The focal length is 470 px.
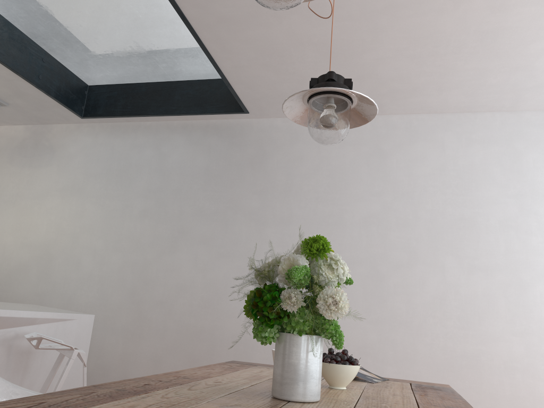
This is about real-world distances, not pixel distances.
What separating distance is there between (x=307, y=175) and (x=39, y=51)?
224cm

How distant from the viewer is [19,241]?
4071 mm

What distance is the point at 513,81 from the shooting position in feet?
9.65

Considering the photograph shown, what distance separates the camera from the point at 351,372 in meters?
1.51

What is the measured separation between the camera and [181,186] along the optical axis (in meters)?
3.82

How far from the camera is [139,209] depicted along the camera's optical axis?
3866mm

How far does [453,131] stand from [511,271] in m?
1.05

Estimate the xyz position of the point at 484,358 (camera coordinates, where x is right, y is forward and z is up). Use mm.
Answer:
(1344, 2976, -975)

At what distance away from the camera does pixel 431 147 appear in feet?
11.2

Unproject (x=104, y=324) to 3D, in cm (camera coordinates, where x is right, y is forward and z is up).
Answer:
(-130, 368, -94)

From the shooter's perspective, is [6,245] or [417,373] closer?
[417,373]

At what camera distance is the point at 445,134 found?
11.2 ft

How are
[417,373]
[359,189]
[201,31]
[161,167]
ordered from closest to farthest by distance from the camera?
1. [201,31]
2. [417,373]
3. [359,189]
4. [161,167]

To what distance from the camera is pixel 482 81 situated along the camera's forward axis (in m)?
2.98

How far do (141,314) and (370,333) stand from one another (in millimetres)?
1730

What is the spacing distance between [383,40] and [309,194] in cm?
128

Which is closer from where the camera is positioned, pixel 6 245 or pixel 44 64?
pixel 44 64

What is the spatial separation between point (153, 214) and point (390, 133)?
6.45 ft

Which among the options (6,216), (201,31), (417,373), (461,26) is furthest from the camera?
(6,216)

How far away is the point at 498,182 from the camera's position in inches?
127

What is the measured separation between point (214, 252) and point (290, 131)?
111 centimetres

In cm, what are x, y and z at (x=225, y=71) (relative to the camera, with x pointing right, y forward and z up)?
(-31, 313, 88)
